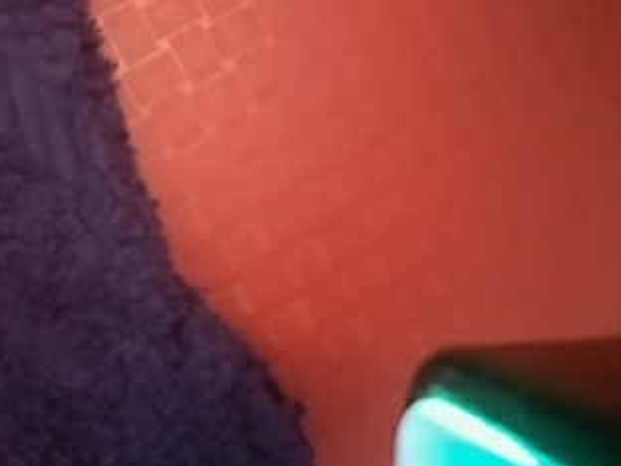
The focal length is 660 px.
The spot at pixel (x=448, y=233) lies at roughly 12.7 centimetres from the camera.
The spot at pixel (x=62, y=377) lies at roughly 9.2 centimetres from the camera.
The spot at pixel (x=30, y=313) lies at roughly 8.9 centimetres from the camera.
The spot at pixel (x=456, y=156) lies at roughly 12.7 centimetres from the camera.
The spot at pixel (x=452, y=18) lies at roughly 12.6 centimetres from the camera.
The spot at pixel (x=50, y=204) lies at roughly 9.0 centimetres from the camera.
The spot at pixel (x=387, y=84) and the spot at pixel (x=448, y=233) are 3.0 centimetres apart.
